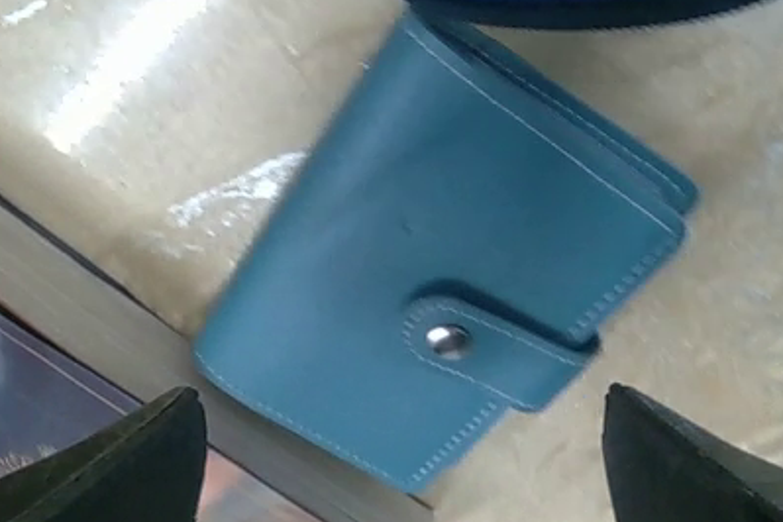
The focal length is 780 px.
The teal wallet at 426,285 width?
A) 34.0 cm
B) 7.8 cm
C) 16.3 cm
B)
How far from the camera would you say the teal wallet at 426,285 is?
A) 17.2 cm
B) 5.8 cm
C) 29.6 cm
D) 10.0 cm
A)
